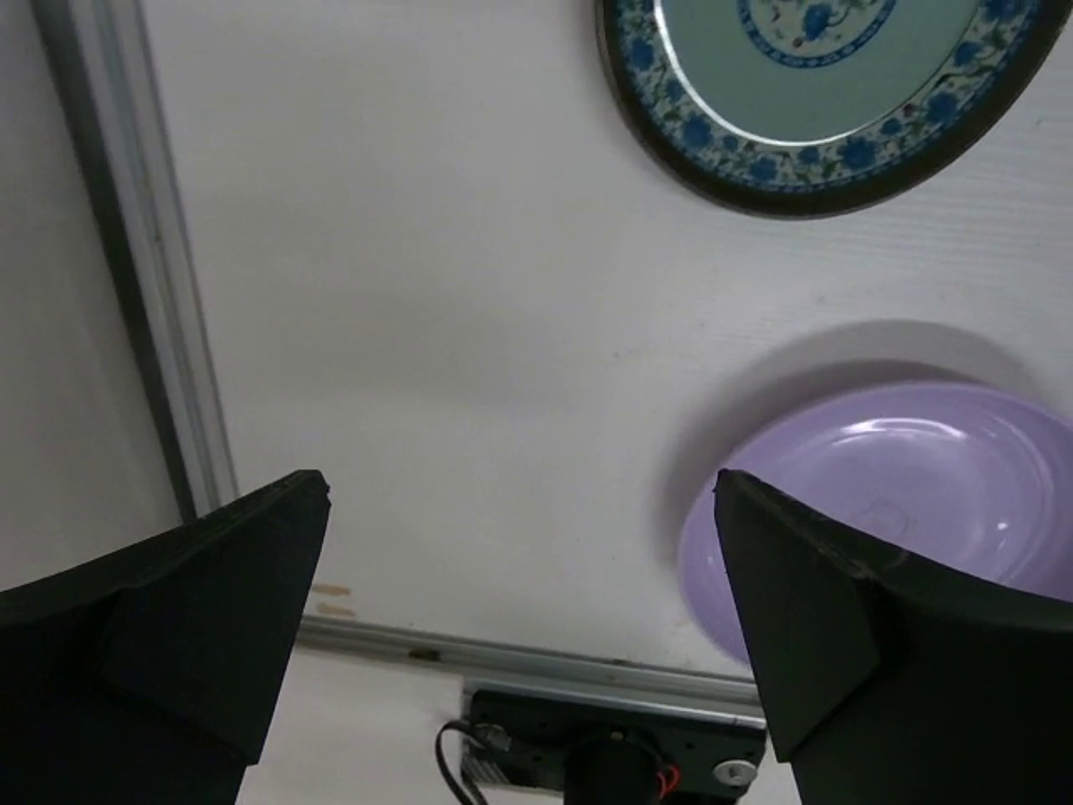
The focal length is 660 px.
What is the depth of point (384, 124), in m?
0.260
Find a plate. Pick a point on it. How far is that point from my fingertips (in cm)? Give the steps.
Where the fingertips would meet: pixel (515, 483), depth ≈ 14.9 cm
Plate: pixel (788, 108), depth ≈ 23.8 cm
Ahead = object depth - fingertip depth = 23.8 - 14.9 = 8.9 cm
Right of the fingertips ≈ 9.6 cm
Down from the fingertips ≈ -12.7 cm
Distance = √(ahead² + right² + down²) = √(8.9² + 9.6² + (-12.7)²) = 18.2 cm
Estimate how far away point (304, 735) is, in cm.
48.4
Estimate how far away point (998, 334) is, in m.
0.277
